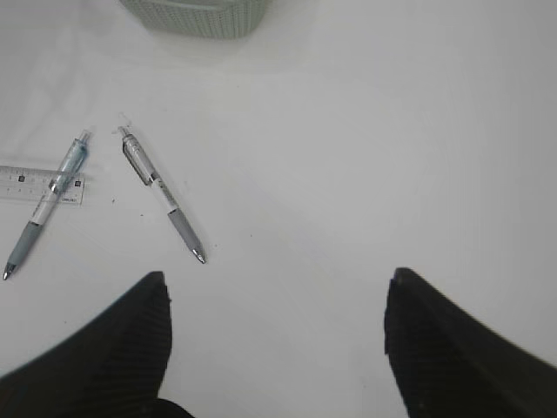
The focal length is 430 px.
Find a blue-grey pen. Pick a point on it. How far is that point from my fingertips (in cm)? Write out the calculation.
Where the fingertips would meet: pixel (276, 282), depth ≈ 12.1 cm
Blue-grey pen: pixel (74, 158), depth ≈ 39.6 cm
Forward = object depth − fingertip depth = 39.6 − 12.1 = 27.5 cm
Right of the fingertips ≈ -18.8 cm
Down from the fingertips ≈ -5.7 cm
Total distance = √(forward² + right² + down²) = √(27.5² + (-18.8)² + (-5.7)²) = 33.8 cm
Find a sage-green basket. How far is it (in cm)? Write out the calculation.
Location: (224, 19)
Opposite edges: (140, 19), (260, 19)
Apparent size = 260 − 140 = 120 px
Physical size ≈ 11.1 cm
Depth = focal length × physical size ÷ apparent size = 430 × 11.1 ÷ 120 = 39.8 cm
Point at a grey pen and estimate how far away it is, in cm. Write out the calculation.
Location: (132, 148)
Opposite edges: (118, 128), (205, 259)
Apparent size = √((205 − 118)² + (259 − 128)²) = 157 px
Physical size ≈ 15.0 cm
Depth = focal length × physical size ÷ apparent size = 430 × 15.0 ÷ 157 = 41.1 cm
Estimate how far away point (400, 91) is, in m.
0.42
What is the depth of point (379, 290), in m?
0.40
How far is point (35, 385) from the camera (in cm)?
6.8
